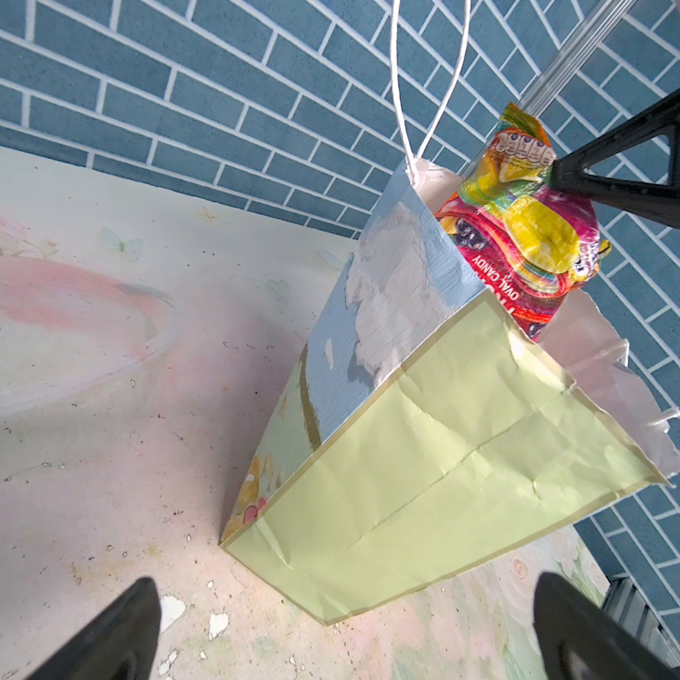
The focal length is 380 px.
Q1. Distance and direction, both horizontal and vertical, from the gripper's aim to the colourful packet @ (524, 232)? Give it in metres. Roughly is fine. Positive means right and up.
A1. +0.10, +0.05

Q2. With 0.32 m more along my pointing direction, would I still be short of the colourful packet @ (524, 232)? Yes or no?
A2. No.

